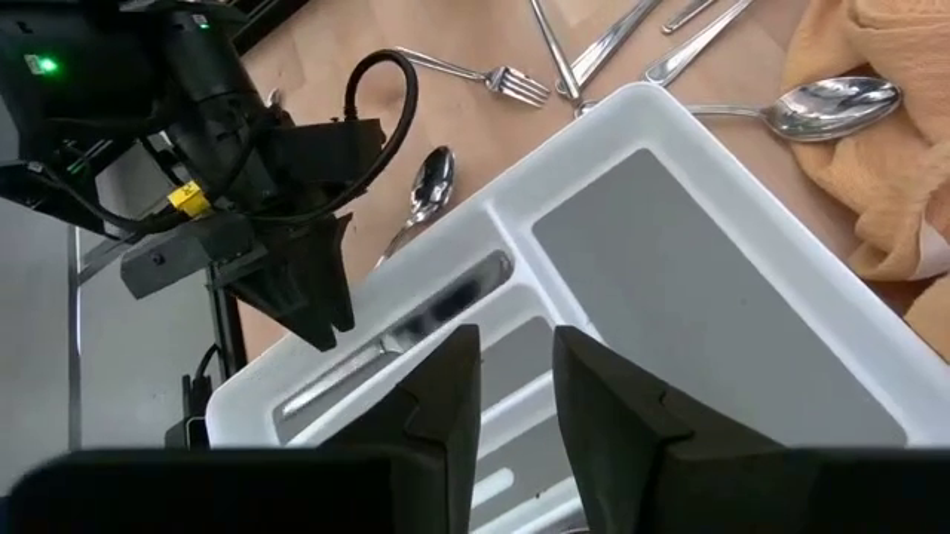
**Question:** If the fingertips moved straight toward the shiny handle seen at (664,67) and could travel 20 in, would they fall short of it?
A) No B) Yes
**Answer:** A

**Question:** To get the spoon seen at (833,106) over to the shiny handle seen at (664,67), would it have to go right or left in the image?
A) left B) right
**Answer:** A

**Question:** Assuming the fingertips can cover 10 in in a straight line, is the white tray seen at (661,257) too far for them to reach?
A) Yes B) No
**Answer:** B

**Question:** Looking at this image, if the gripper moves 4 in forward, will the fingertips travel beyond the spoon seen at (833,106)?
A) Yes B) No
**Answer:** B

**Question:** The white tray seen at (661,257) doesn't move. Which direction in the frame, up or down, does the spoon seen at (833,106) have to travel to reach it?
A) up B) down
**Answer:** B

